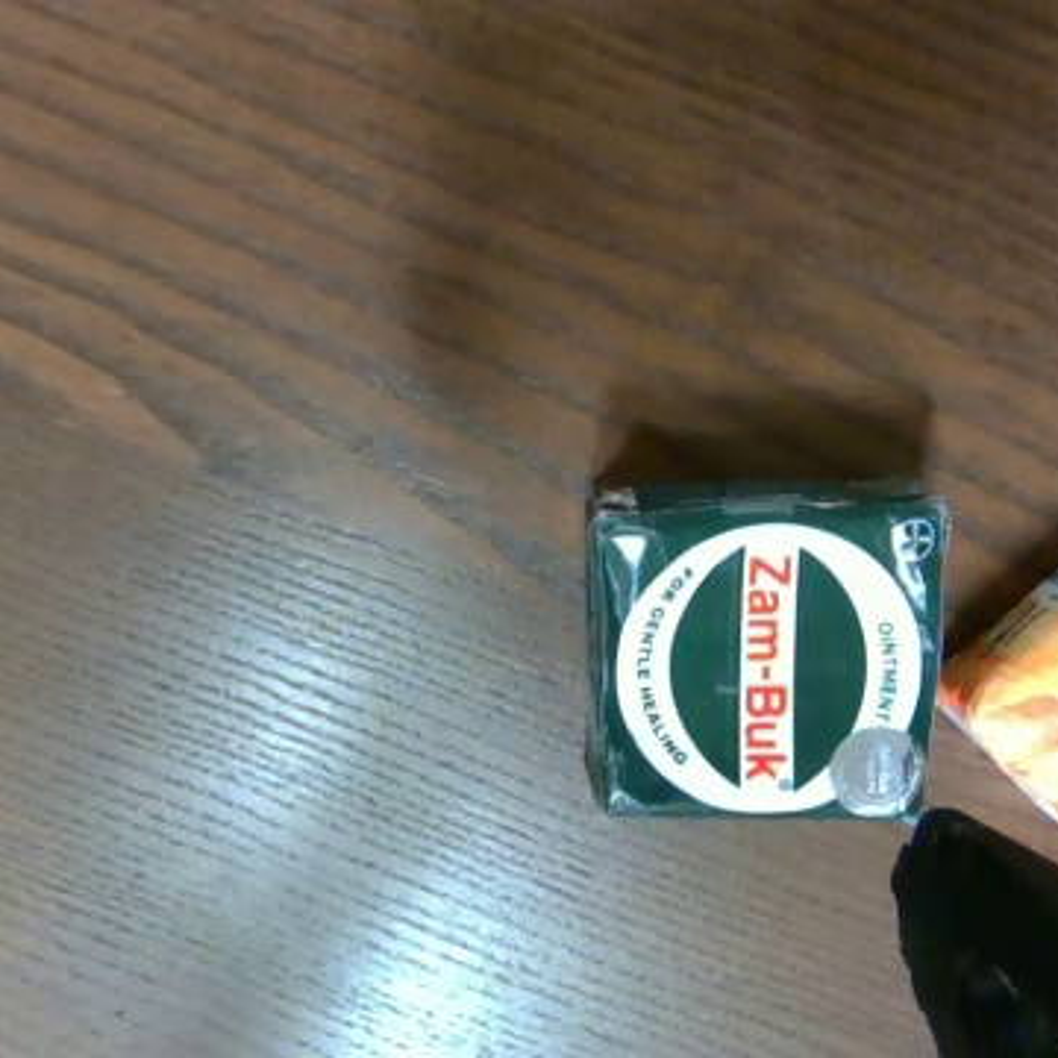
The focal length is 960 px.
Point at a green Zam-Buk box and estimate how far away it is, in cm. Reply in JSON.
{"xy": [762, 586], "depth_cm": 17.2}
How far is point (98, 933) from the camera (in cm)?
23.2
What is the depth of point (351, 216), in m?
0.193
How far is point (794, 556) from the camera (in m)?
0.171
